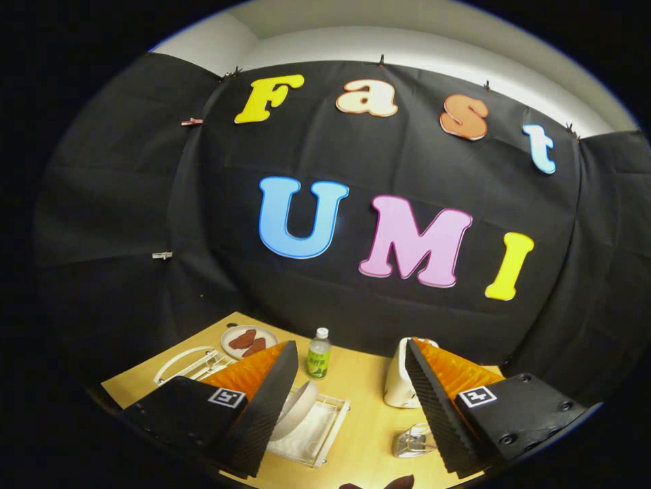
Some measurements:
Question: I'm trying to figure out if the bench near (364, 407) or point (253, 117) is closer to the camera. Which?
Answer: the bench near (364, 407)

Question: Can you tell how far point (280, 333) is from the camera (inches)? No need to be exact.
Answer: 29 inches

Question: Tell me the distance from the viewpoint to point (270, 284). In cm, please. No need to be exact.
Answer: 83 centimetres

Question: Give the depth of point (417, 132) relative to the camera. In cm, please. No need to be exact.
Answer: 62 centimetres

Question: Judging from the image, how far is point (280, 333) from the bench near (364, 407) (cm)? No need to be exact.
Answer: 43 centimetres

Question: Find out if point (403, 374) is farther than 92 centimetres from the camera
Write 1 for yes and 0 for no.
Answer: 0

